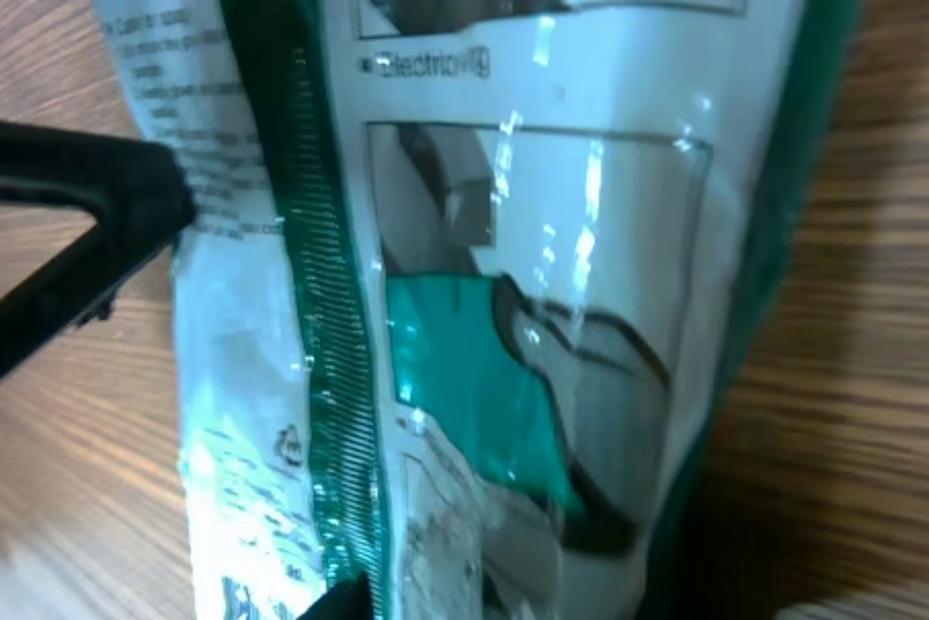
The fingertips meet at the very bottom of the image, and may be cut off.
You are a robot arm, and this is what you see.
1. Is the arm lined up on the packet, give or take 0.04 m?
No.
